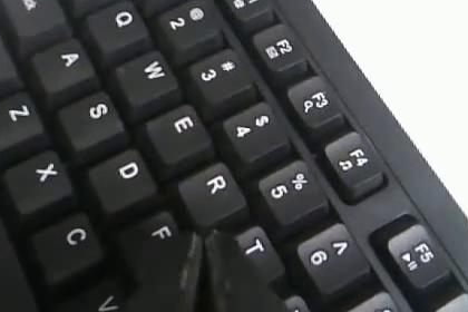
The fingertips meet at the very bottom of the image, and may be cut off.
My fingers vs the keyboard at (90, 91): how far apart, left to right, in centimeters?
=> 3.0 cm left, roughly.
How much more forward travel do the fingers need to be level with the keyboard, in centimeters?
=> 4.8 cm forward.
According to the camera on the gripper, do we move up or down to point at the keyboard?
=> The gripper should go up.
